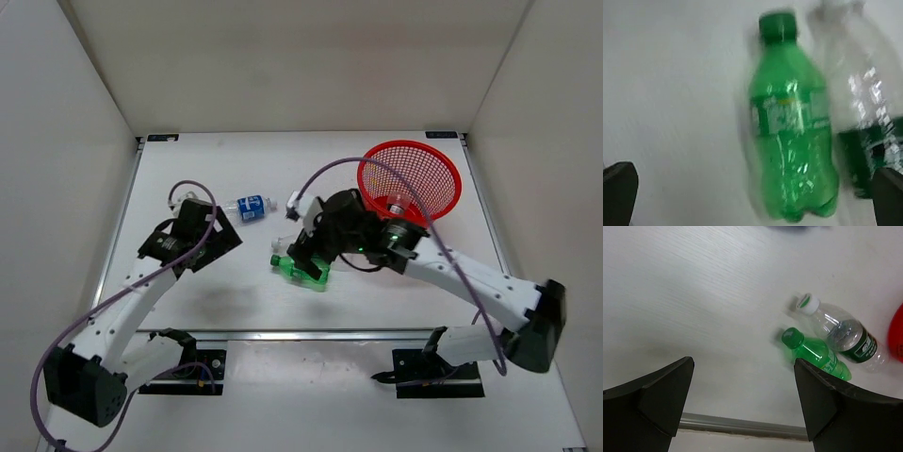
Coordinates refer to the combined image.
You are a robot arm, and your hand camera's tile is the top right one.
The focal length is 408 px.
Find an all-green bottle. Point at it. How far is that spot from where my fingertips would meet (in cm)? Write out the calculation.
Where the fingertips would meet: pixel (753, 176), depth ≈ 14.9 cm
All-green bottle: pixel (793, 141), depth ≈ 30.4 cm
Ahead = object depth - fingertip depth = 30.4 - 14.9 = 15.5 cm
Right of the fingertips ≈ 2.3 cm
Down from the fingertips ≈ -0.9 cm
Total distance = √(ahead² + right² + down²) = √(15.5² + 2.3² + (-0.9)²) = 15.7 cm
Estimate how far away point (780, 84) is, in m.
0.306
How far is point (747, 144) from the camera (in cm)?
35.8
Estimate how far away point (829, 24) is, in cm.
33.5
